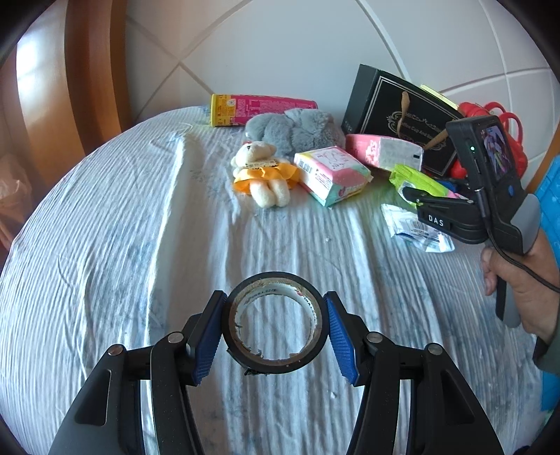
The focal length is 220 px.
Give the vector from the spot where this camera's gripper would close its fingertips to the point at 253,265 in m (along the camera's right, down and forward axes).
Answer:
(-0.021, -0.011, 0.072)

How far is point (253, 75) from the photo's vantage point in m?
0.391

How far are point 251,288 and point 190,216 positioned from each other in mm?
149

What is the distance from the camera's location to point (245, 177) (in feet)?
0.796

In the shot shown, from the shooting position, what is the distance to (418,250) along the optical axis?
0.251 meters

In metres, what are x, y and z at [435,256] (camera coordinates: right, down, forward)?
(0.228, 0.024, 0.249)

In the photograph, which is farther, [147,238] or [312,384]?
[147,238]

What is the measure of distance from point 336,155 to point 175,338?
27.7 cm

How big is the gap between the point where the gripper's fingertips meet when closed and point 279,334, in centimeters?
5.6

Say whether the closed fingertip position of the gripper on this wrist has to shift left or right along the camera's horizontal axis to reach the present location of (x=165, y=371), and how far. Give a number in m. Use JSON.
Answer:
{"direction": "left", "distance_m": 0.037}

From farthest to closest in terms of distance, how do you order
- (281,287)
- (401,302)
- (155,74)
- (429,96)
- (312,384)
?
(155,74) → (429,96) → (401,302) → (312,384) → (281,287)

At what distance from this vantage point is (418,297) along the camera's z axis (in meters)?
0.204

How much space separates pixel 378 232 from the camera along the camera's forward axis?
256 mm

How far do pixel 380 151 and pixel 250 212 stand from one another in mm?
197

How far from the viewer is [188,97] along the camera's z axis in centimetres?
42.7

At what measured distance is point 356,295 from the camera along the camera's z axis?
0.647 ft

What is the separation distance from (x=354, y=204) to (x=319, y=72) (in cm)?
34.8

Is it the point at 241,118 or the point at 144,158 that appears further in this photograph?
the point at 241,118

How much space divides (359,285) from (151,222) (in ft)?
0.771

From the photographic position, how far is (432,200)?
0.582ft

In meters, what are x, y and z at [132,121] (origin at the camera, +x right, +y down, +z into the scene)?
(-0.392, -0.320, 0.428)

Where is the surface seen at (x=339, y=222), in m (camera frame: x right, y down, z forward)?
(0.077, -0.021, 0.256)

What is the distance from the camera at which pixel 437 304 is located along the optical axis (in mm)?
200

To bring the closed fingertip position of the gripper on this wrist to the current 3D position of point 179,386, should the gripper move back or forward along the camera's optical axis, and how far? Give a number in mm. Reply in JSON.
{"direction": "back", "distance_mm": 80}

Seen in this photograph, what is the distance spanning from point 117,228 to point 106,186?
10.4cm

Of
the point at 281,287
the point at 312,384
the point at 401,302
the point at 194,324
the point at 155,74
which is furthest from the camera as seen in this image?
the point at 155,74

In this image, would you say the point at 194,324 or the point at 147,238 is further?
the point at 147,238
